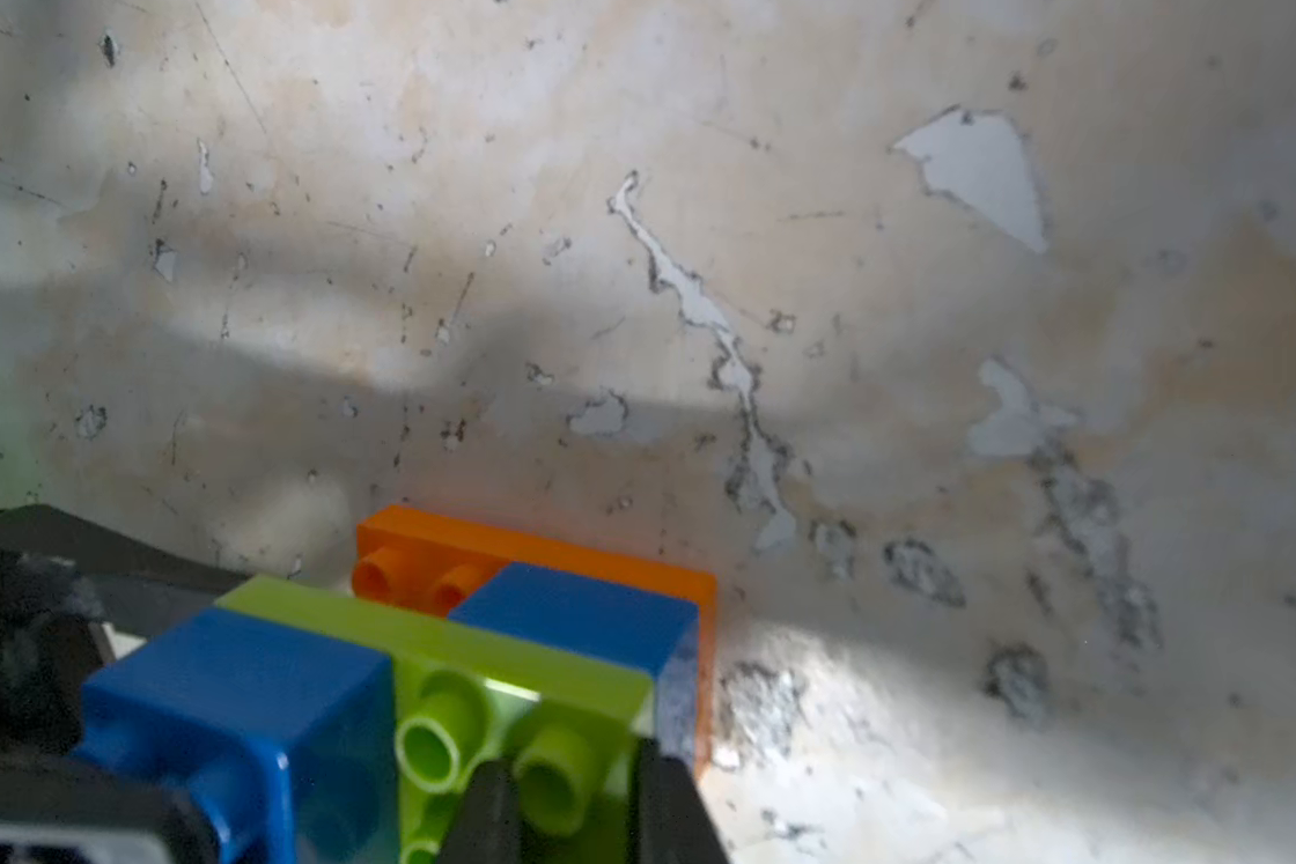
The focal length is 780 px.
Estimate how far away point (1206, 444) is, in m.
0.082
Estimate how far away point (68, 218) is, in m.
0.165
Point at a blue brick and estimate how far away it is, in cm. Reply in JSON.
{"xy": [241, 710], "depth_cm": 8.9}
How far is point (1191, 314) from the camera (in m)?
0.081
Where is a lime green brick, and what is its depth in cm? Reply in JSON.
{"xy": [535, 706], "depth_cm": 8.8}
